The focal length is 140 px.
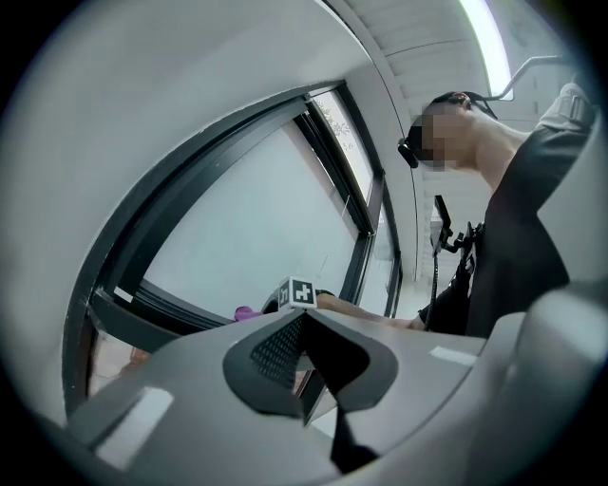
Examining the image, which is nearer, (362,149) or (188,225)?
(188,225)

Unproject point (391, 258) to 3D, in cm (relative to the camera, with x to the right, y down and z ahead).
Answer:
(163.8, 31.1, 245.2)

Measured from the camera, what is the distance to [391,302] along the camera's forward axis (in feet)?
7.665

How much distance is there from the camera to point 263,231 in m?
0.430

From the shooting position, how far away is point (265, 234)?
17.19 inches

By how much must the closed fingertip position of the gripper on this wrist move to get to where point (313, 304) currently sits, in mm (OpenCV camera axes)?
(11, 78, 178)

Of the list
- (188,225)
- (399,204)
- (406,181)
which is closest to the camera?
(188,225)

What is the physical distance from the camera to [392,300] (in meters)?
2.350

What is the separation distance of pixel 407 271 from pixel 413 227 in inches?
66.40

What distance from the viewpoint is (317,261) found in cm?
64.5

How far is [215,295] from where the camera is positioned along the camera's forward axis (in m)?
0.320

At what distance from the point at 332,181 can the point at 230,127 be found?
21.96 inches

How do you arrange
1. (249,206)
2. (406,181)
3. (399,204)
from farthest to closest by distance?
1. (399,204)
2. (406,181)
3. (249,206)

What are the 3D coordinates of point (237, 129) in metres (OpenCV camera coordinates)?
(-0.166, -0.277, 0.279)

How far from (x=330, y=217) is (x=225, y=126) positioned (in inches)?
22.60

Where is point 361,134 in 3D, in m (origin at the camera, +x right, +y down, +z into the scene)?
(0.549, -1.050, 1.145)

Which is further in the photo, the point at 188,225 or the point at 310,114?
the point at 310,114

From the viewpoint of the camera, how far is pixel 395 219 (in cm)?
192.6

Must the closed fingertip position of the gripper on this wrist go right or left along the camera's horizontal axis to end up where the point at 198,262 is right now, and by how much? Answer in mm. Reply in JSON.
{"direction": "left", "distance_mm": 260}

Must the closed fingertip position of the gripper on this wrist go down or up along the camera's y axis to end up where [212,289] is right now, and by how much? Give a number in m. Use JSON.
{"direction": "down", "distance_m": 0.067}

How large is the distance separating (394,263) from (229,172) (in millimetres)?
3116

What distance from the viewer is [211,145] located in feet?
0.788

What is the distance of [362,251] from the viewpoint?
91.3 cm

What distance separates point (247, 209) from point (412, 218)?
220.4 centimetres

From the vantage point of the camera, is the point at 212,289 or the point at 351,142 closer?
the point at 212,289

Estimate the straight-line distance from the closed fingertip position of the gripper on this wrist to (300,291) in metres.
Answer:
0.189
